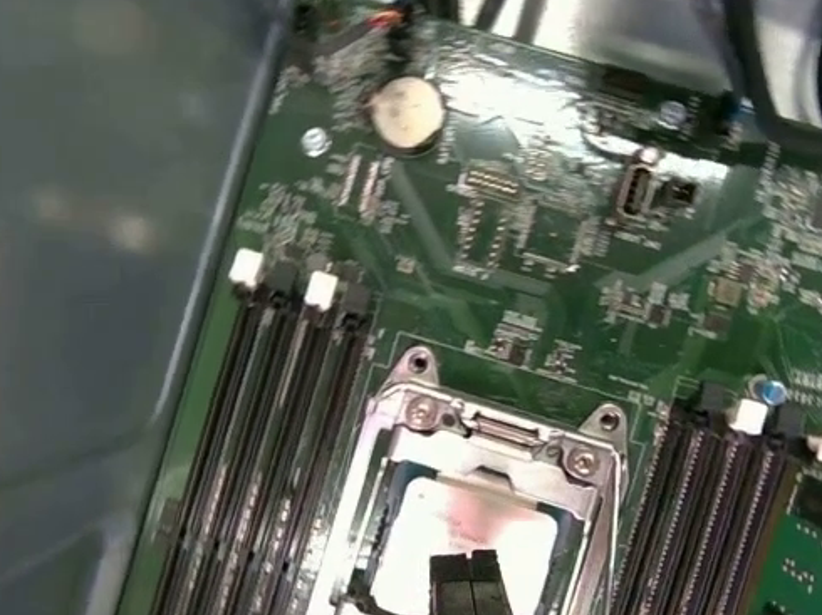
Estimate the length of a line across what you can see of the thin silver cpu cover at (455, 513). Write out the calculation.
Real size ≈ 7.8 cm
Edge pixels: (346, 482), (613, 559)
Size in the image = √((613 - 346)² + (559 - 482)²) = 278 px
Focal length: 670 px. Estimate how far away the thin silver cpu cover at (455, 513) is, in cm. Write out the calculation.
Depth = focal length · real size / size in the image = 670 · 7.8 / 278 = 18.8 cm
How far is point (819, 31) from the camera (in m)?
0.197
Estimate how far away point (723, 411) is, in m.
0.172
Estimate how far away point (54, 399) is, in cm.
13.1
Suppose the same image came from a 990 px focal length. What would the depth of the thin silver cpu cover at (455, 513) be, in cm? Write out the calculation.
Depth = focal length · real size / size in the image = 990 · 7.8 / 278 = 27.8 cm
